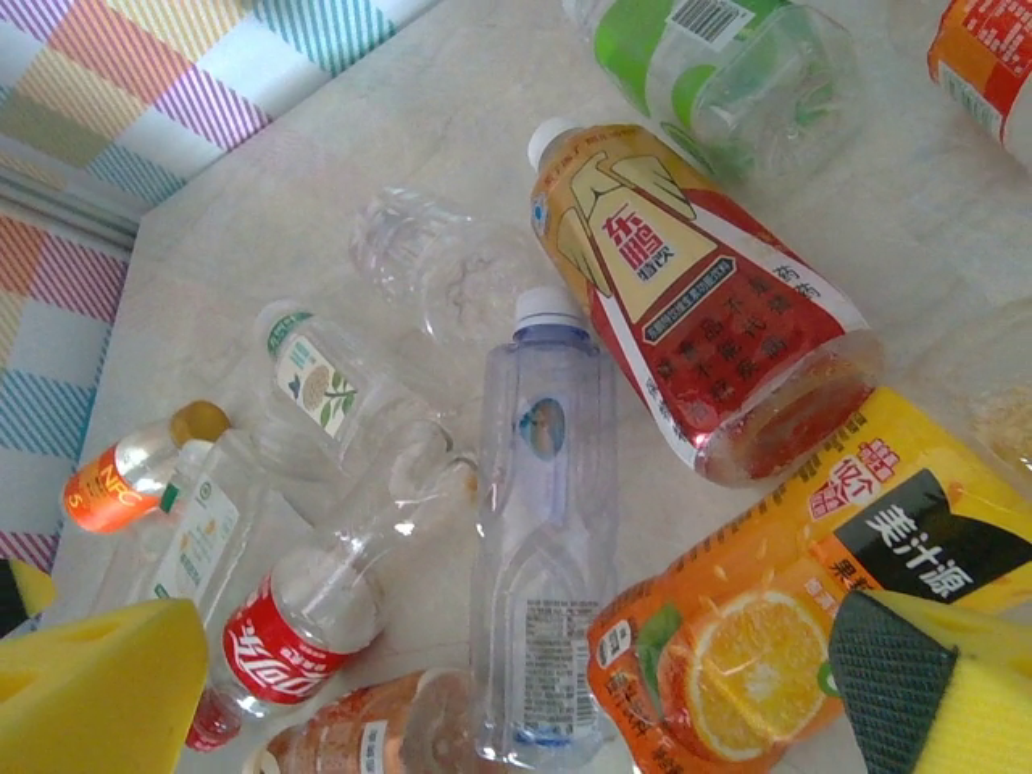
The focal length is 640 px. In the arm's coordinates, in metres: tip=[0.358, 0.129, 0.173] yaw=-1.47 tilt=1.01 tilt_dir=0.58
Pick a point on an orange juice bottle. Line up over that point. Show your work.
Orange juice bottle: pixel (758, 629)
Spot straight below the gripper: (747, 633)
Offset right in the image ≈ 0.003 m
Offset up in the image ≈ 0.002 m
Image right, in the arm's axes = (cos(yaw), sin(yaw)) = (cos(-1.47), sin(-1.47)) = (0.101, -0.995)
Image up, in the arm's axes = (-sin(yaw), cos(yaw)) = (0.995, 0.101)
Move = offset right · image right + offset up · image up = 0.003 · (0.101, -0.995) + 0.002 · (0.995, 0.101) = (0.002, -0.003) m
Target = tip + move = (0.358, 0.129) + (0.002, -0.003) = (0.360, 0.126) m
Length of the move = √(0.002² + (-0.003)²) = 0.004 m
Lined up already (within 0.02 m)? 0.004 < 0.02, so yes
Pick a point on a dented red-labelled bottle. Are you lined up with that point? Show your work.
Dented red-labelled bottle: pixel (694, 307)
Spot straight below the gripper: (747, 633)
Offset right in the image ≈ 0.001 m
Offset up in the image ≈ 0.095 m
Image right, in the arm's axes = (cos(yaw), sin(yaw)) = (cos(-1.47), sin(-1.47)) = (0.101, -0.995)
Image up, in the arm's axes = (-sin(yaw), cos(yaw)) = (0.995, 0.101)
Move = offset right · image right + offset up · image up = 0.001 · (0.101, -0.995) + 0.095 · (0.995, 0.101) = (0.095, 0.009) m
Target = tip + move = (0.358, 0.129) + (0.095, 0.009) = (0.453, 0.138) m
Length of the move = √(0.095² + 0.009²) = 0.095 m
Lined up (within 0.02 m)? 0.095 ≥ 0.02, so no
